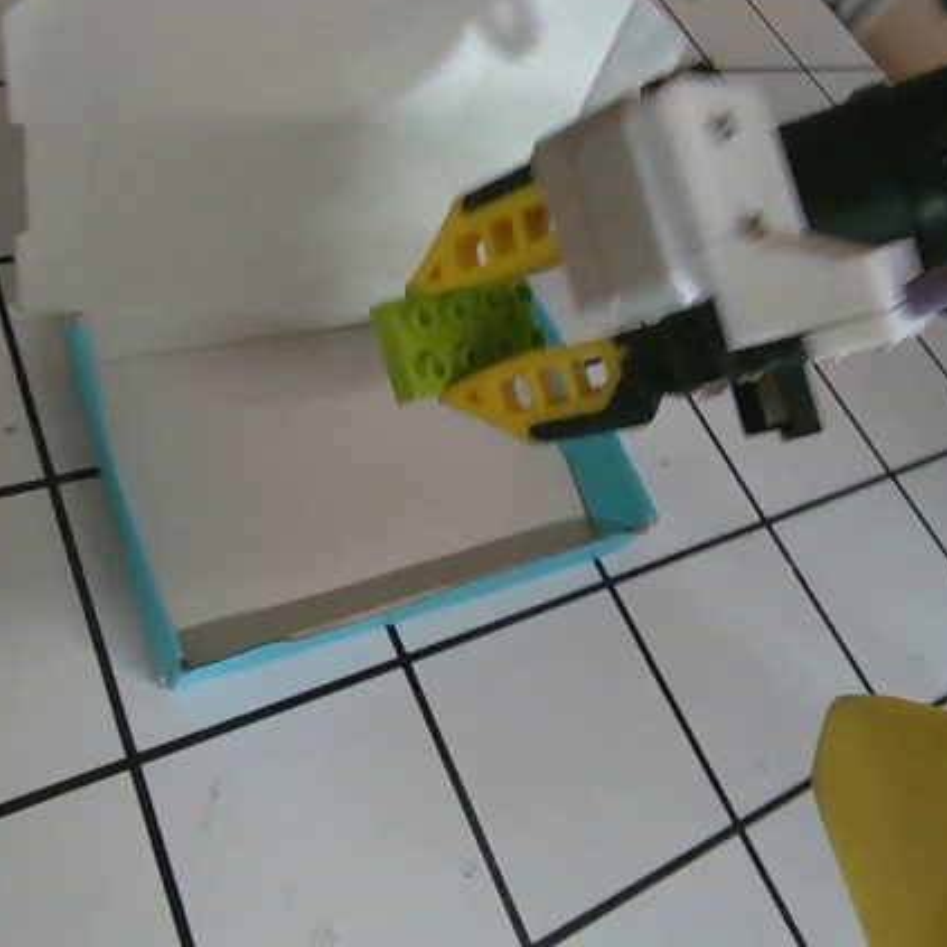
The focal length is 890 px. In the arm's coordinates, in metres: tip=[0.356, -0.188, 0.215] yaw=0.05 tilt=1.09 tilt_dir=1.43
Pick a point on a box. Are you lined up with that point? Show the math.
Box: at (267, 83)
Going straight down, the gripper lands at: (134, 910)
Offset right in the image ≈ -0.005 m (measured in the arm's xy plane; from this camera angle, the point appears right of the landing spot)
Offset up in the image ≈ 0.215 m
Image right, in the arm's axes = (cos(yaw), sin(yaw)) = (cos(0.05), sin(0.05)) = (0.999, 0.050)
Image up, in the arm's axes = (-sin(yaw), cos(yaw)) = (-0.050, 0.999)
Move = offset right × image right + offset up × image up = -0.005 × (0.999, 0.050) + 0.215 × (-0.050, 0.999) = (-0.016, 0.215) m
Target = tip + move = (0.356, -0.188) + (-0.016, 0.215) = (0.340, 0.027) m
Length of the move = √((-0.016)² + 0.215²) = 0.216 m
Lined up (within 0.02 m)? 0.216 ≥ 0.02, so no
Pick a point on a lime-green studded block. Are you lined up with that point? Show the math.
Lime-green studded block: at (437, 336)
Going straight down, the gripper lands at: (134, 910)
Offset right in the image ≈ 0.056 m
Offset up in the image ≈ 0.146 m
Image right, in the arm's axes = (cos(yaw), sin(yaw)) = (cos(0.05), sin(0.05)) = (0.999, 0.050)
Image up, in the arm's axes = (-sin(yaw), cos(yaw)) = (-0.050, 0.999)
Move = offset right × image right + offset up × image up = 0.056 × (0.999, 0.050) + 0.146 × (-0.050, 0.999) = (0.049, 0.149) m
Target = tip + move = (0.356, -0.188) + (0.049, 0.149) = (0.405, -0.039) m
Length of the move = √(0.049² + 0.149²) = 0.157 m
Lined up (within 0.02 m)? 0.157 ≥ 0.02, so no
